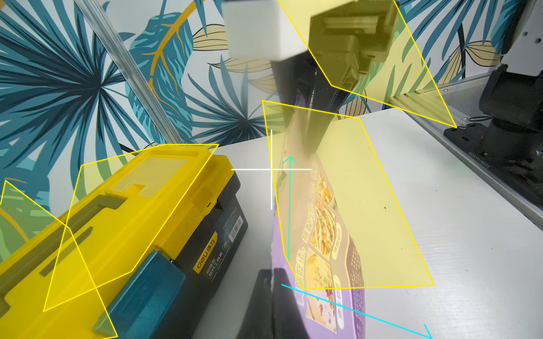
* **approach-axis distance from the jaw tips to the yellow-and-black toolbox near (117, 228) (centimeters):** 8.6
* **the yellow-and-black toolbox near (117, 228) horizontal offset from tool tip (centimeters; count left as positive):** 15.8
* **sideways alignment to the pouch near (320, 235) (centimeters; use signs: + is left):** -3.9
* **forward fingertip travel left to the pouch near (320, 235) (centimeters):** 4.8
